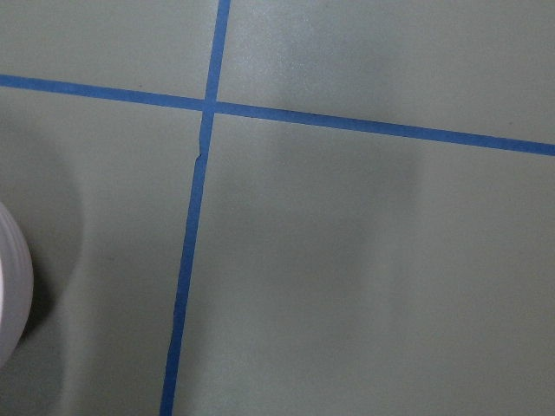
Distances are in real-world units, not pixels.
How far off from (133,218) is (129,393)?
0.465 ft

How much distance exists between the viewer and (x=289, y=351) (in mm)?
330

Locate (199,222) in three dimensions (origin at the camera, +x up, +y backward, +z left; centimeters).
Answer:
(-1.3, -33.6, 6.7)

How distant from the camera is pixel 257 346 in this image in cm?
32.9

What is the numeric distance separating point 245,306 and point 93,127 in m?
0.20

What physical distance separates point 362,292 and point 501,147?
174 mm

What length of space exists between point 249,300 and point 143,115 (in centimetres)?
18.0

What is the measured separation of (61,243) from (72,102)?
4.68 inches

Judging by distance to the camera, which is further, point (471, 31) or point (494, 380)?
point (471, 31)

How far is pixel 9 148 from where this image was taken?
0.34 metres

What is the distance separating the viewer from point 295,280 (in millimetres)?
334

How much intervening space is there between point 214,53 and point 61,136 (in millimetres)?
148

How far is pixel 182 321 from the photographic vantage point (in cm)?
32.9

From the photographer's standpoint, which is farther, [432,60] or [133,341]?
[432,60]

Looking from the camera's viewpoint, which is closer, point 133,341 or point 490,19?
point 133,341

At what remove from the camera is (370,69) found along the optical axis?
349 millimetres

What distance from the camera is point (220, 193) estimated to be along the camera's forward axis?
338mm

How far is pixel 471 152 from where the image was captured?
34.6 cm

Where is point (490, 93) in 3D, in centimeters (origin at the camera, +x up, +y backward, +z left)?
(10.0, -35.1, -18.5)

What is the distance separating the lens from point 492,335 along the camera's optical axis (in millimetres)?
335

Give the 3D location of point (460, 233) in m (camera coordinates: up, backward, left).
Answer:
(-0.023, -0.341, -0.155)
